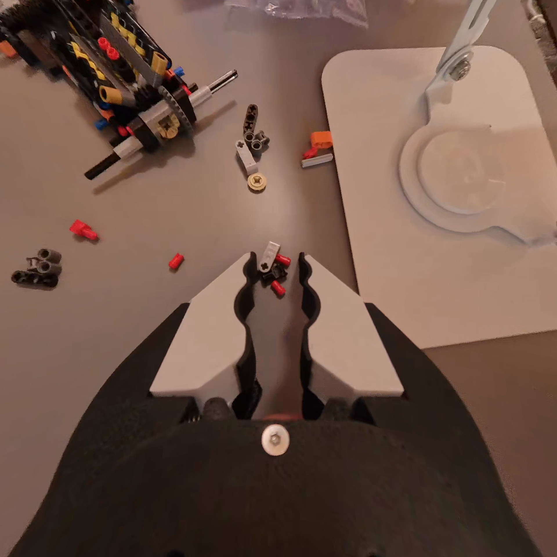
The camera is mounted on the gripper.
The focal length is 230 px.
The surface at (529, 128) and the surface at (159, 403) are 11.6 inches apart.
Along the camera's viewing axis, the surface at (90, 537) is 1.5 inches out.
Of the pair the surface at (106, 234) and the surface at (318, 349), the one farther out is the surface at (106, 234).
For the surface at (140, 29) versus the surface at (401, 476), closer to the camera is the surface at (401, 476).
